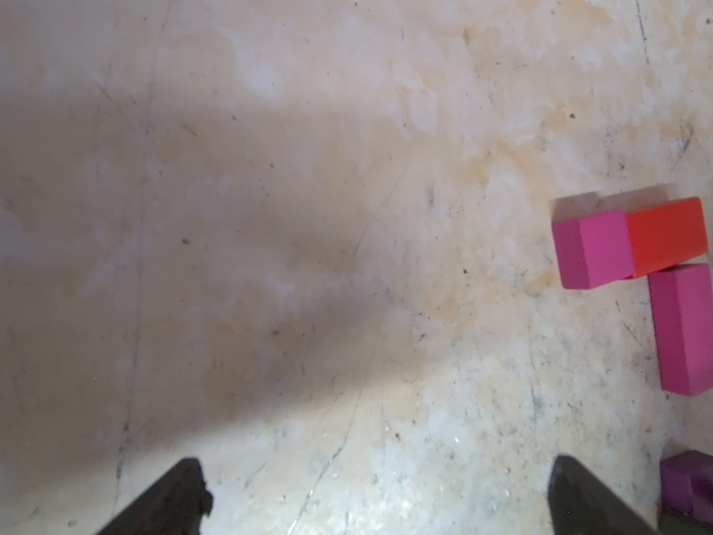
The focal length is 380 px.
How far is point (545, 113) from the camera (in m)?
0.182
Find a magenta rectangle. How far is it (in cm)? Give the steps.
Position in the image: (688, 331)
Edge pixels: (678, 265), (694, 395)
Apparent size = √((694 − 678)² + (395 − 265)²) = 131 px
True size ≈ 6.3 cm
Distance from the camera = focal length × true size / apparent size = 380 × 6.3 / 131 = 18.3 cm
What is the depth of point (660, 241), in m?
0.187
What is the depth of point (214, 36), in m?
0.128
